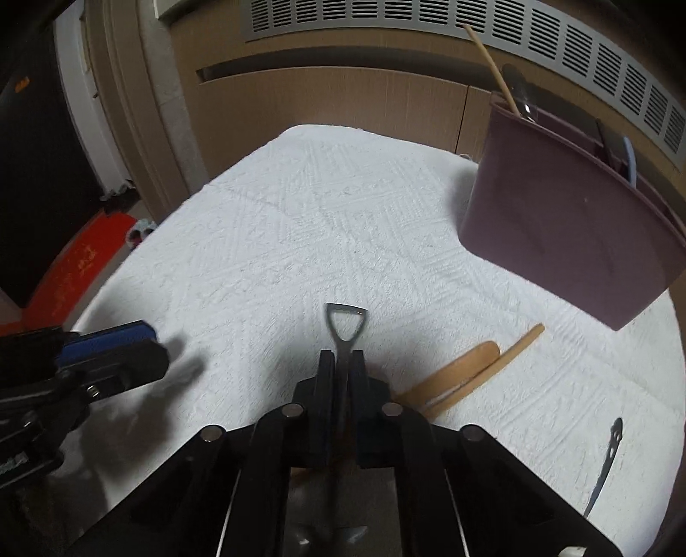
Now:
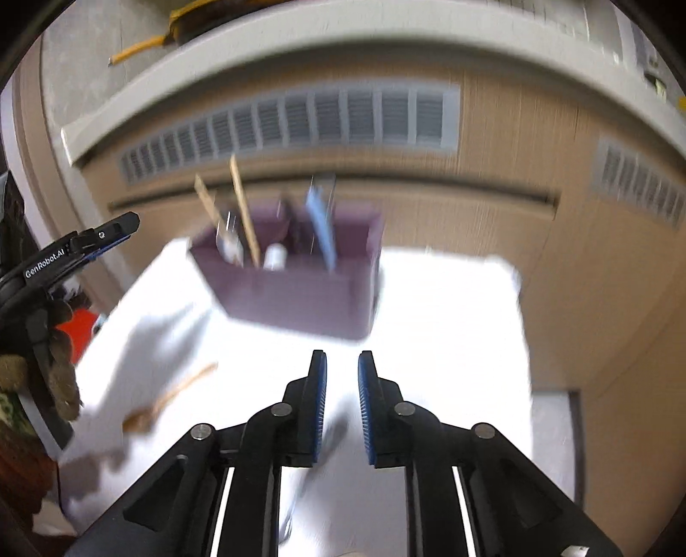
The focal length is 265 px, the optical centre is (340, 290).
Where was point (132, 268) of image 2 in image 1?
[208, 162]
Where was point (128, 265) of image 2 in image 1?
[203, 157]
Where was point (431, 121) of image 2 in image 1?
out of view
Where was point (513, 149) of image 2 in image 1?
out of view
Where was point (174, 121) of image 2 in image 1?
out of view
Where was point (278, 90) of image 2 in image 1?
out of view
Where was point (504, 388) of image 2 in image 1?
out of view
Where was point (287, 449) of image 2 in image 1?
on the gripper
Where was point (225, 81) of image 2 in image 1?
out of view
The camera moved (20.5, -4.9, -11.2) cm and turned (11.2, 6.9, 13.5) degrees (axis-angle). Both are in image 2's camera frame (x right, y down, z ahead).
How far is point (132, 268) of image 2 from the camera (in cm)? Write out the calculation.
Same point in image 1: (208, 162)
Lens distortion: too large to triangulate
Estimated depth ≈ 58.4 cm
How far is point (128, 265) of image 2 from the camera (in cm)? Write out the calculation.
Same point in image 1: (203, 157)
Lens distortion: too large to triangulate
Estimated depth ≈ 58.2 cm
